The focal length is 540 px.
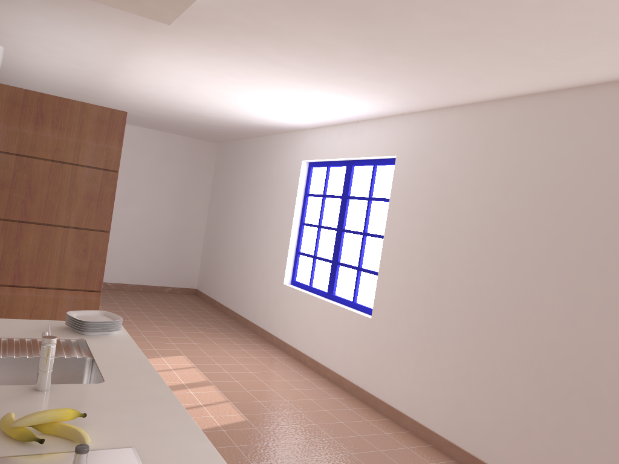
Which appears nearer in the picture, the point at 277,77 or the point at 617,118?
the point at 617,118

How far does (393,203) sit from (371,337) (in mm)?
1168

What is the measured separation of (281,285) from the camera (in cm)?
620

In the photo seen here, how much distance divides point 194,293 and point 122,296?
4.37 ft

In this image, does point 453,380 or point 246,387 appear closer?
point 453,380

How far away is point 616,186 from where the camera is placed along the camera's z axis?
9.62 ft

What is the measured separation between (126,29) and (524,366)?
3259mm

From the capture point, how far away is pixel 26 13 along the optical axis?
11.1 ft

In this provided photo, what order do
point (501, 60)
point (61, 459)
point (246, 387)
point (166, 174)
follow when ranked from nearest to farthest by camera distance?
point (61, 459)
point (501, 60)
point (246, 387)
point (166, 174)

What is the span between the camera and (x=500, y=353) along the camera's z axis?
11.3 feet

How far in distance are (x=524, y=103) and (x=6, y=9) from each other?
3373 mm

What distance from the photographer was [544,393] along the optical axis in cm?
315

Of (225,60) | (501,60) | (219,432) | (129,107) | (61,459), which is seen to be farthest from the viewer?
(129,107)

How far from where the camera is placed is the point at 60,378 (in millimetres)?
2112

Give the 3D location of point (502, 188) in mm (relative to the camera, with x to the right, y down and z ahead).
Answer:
(1295, -295, 3607)

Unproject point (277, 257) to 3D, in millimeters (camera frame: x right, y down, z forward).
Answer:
(-377, 298, 6373)

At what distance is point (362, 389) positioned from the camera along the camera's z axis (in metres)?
4.63

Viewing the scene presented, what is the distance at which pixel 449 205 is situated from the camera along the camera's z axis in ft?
13.2

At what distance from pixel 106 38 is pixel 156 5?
1.39 m

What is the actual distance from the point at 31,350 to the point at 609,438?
2822mm

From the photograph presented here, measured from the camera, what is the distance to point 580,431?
2939 mm

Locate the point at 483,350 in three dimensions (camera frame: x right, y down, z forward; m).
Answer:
(1.16, 0.79, 3.58)

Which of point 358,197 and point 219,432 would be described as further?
point 358,197
